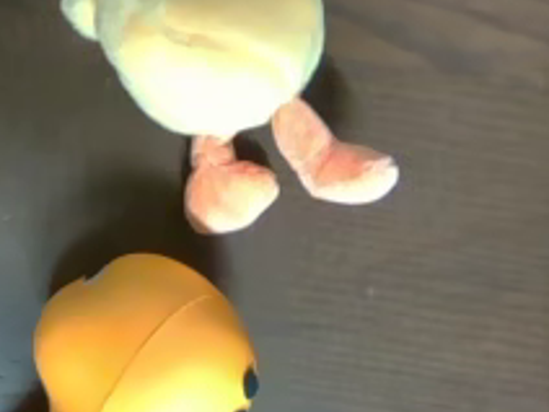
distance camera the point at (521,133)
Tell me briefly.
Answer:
Looking through the camera, the point at (521,133) is about 33.2 centimetres away.
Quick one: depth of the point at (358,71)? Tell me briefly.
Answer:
The estimated depth of the point at (358,71) from the camera is 31.4 centimetres.
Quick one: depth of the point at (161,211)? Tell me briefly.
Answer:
The point at (161,211) is at a depth of 29.2 centimetres.
